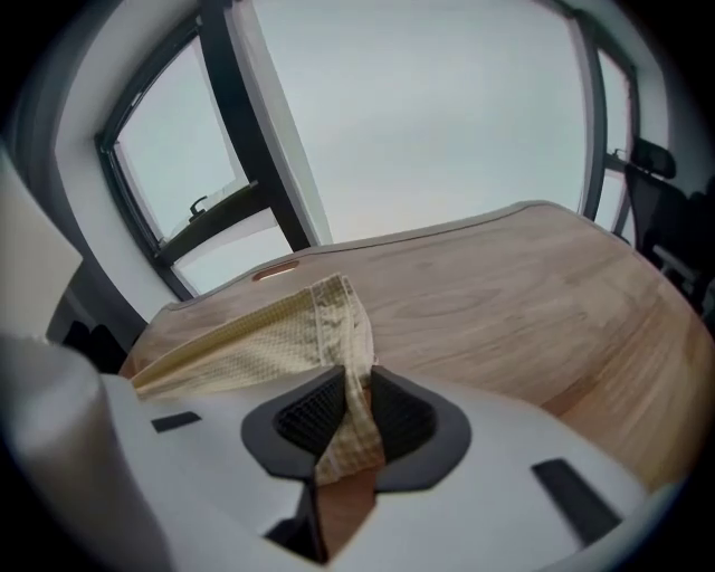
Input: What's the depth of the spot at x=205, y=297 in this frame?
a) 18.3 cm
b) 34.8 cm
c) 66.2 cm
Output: b
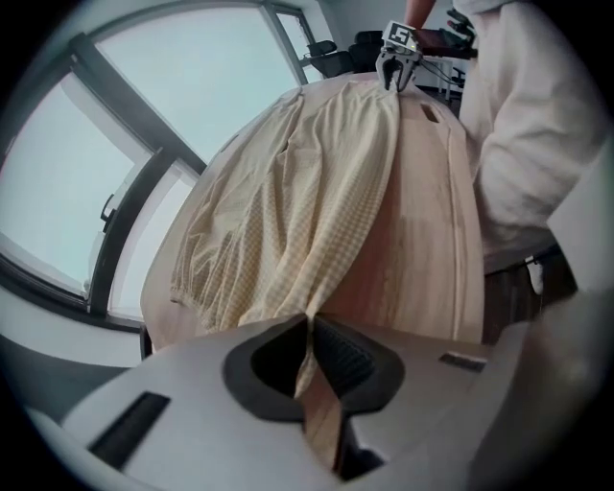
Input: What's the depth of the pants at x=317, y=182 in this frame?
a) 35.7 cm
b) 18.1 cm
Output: b
